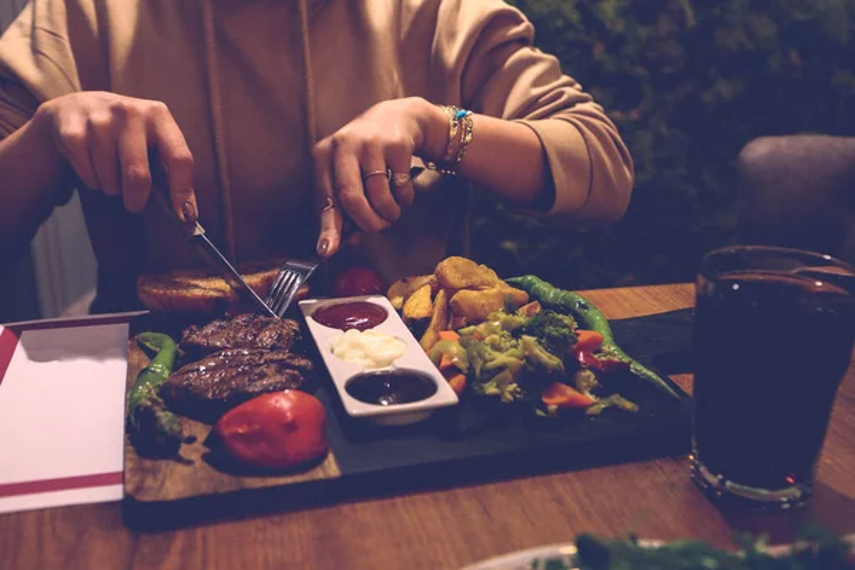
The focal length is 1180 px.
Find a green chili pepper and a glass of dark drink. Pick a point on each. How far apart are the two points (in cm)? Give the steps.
Green chili pepper: at (586, 322), depth: about 85.9 cm
Glass of dark drink: at (768, 369), depth: about 64.4 cm
Difference in the image plane: about 7.3 cm
Depth difference = 85.9 - 64.4 = 21.5 cm
Distance = sqrt(difference in the image plane^2 + depth difference^2) = sqrt(7.3^2 + 21.5^2) = 22.7 cm
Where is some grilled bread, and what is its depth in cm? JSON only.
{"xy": [204, 289], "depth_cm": 89.0}
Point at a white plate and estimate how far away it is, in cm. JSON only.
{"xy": [402, 364], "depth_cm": 75.1}
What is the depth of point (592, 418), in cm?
72.9
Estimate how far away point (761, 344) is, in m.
0.643
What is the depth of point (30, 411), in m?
0.741
